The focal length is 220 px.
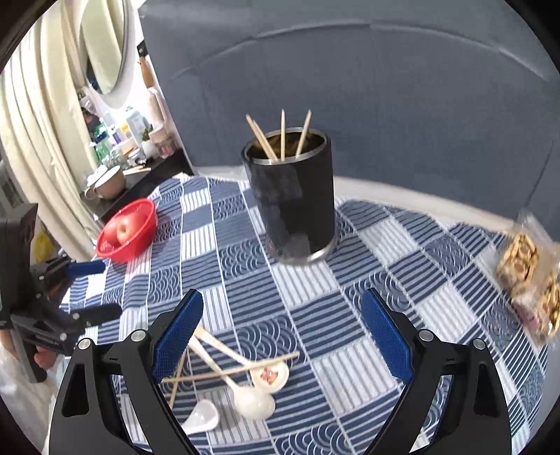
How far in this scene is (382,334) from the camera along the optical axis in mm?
82

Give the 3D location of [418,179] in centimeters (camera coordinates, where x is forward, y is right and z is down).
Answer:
(33.4, 26.1, -10.0)

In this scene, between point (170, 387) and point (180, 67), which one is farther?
point (180, 67)

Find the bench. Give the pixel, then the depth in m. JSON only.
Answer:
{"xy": [140, 185], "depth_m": 0.535}

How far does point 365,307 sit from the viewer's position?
0.107m

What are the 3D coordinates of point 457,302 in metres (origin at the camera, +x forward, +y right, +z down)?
(0.204, 0.240, 0.094)

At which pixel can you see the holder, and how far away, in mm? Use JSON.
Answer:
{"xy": [291, 207], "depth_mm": 239}

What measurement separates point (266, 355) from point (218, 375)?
0.066 m

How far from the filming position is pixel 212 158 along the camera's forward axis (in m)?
0.587

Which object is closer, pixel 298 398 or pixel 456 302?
pixel 298 398

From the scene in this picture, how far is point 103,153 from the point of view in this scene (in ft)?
2.399

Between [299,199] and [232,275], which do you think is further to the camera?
[232,275]

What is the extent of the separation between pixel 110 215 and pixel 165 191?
0.598 feet

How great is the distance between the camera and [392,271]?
0.875ft

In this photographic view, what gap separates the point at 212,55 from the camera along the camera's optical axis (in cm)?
33.3

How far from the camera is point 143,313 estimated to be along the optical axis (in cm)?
28.8

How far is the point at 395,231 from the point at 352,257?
9.1 centimetres

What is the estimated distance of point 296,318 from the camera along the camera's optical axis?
251mm

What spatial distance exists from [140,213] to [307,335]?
0.394 metres
